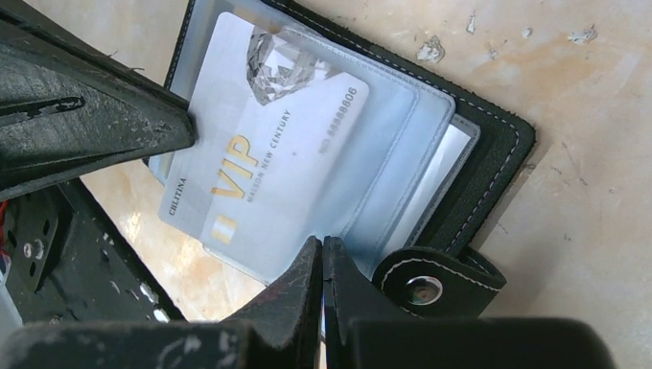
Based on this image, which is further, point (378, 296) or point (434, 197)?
point (434, 197)

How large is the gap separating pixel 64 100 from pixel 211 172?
0.05 meters

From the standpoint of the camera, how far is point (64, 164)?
14.5cm

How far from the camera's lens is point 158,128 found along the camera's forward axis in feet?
0.47

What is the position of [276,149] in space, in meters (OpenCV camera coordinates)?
(-0.017, -0.012, 0.145)

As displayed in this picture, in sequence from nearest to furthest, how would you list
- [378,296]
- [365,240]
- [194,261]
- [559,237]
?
1. [378,296]
2. [559,237]
3. [365,240]
4. [194,261]

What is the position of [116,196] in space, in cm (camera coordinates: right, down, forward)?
(-12.0, 0.7, 24.0)

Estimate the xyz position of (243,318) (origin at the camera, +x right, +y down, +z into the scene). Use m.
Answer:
(-0.016, 0.025, 0.078)

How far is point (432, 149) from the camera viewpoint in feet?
0.41

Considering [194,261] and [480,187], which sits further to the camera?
[194,261]

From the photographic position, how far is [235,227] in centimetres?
15.8

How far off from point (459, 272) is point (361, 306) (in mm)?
34

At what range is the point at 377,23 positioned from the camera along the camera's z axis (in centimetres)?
14.5

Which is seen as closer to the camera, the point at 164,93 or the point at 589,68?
the point at 589,68

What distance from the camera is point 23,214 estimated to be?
0.29 metres

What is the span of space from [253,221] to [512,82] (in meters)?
0.10

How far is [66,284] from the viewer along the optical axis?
0.27 meters

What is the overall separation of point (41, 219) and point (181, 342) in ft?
0.96

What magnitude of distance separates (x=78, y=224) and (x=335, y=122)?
8.16 inches

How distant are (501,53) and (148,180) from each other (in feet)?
0.60

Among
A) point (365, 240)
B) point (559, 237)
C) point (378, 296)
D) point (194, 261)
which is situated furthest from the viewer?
point (194, 261)

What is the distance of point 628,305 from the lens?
10.6cm

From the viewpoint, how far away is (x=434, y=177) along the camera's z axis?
127mm
